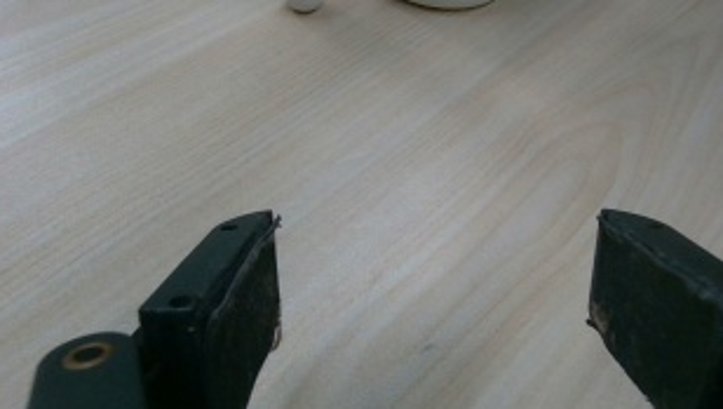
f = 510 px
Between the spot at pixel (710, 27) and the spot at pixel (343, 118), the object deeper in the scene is the spot at pixel (710, 27).
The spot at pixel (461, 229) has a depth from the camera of 150 millimetres.
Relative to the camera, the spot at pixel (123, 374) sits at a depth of 62 millimetres.
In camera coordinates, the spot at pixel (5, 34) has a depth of 189 millimetres.
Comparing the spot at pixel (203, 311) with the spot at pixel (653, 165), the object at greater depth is the spot at pixel (653, 165).
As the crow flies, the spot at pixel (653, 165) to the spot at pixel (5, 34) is 232 millimetres.
